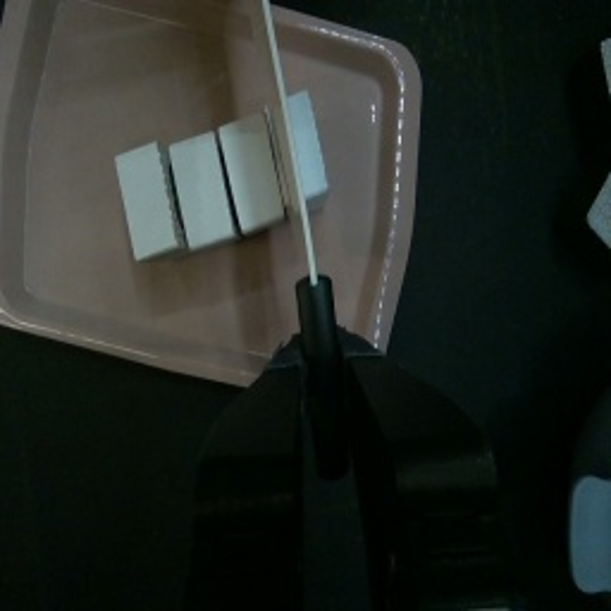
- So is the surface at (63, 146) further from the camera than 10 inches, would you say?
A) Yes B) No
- B) No
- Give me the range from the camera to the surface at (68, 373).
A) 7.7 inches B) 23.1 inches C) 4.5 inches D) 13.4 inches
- A) 7.7 inches
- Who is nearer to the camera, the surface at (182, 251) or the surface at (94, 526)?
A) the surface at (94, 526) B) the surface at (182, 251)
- B) the surface at (182, 251)
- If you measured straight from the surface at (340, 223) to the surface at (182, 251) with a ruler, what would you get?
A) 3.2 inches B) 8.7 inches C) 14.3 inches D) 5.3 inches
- A) 3.2 inches
